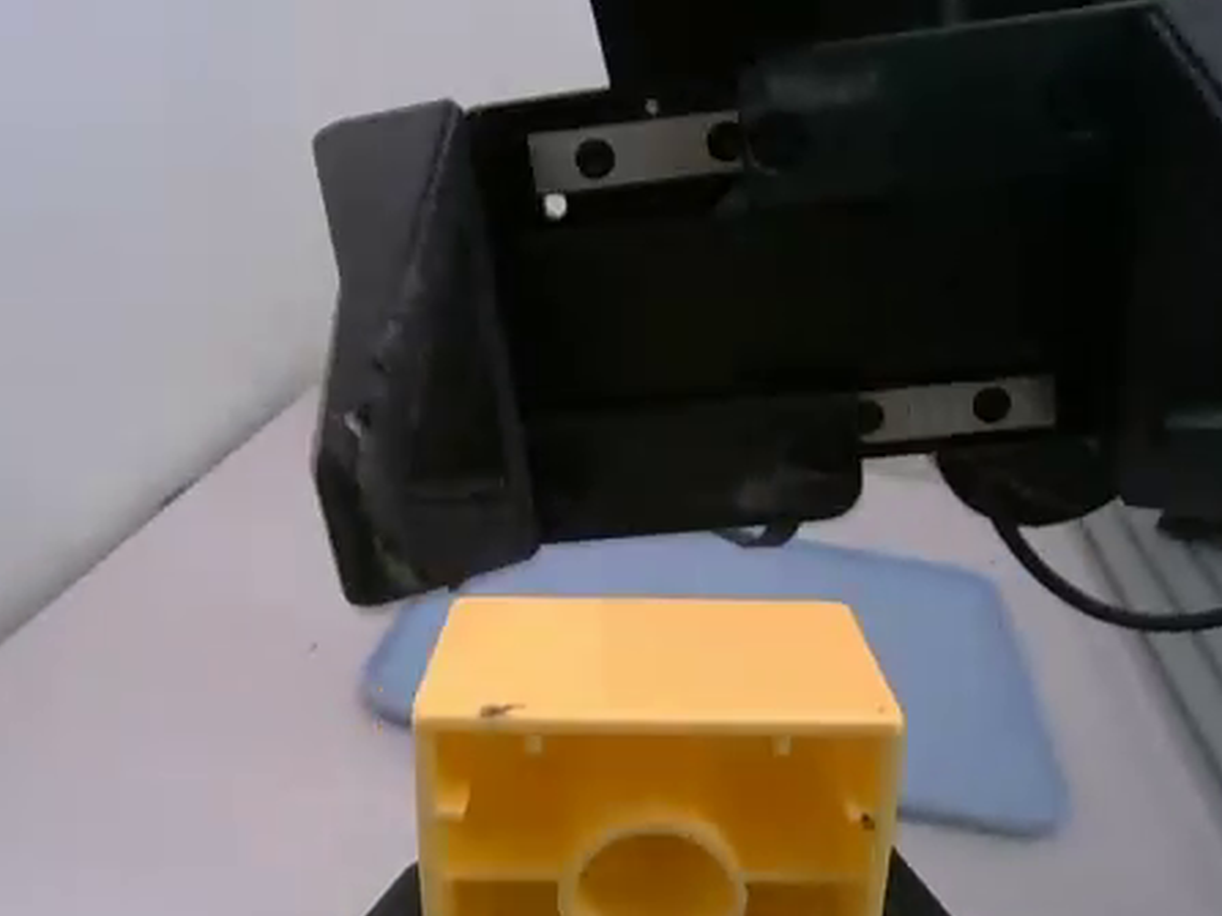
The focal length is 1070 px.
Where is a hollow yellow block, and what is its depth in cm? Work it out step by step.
Location: (660, 777)
Edge pixels: (422, 885), (884, 885)
Size in pixels = 884 − 422 = 462 px
Physical size ≈ 3.1 cm
Depth = focal length × physical size / size in pixels = 1070 × 3.1 / 462 = 7.2 cm
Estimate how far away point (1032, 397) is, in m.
0.164
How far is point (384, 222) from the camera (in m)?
0.118
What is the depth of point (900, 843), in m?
0.534
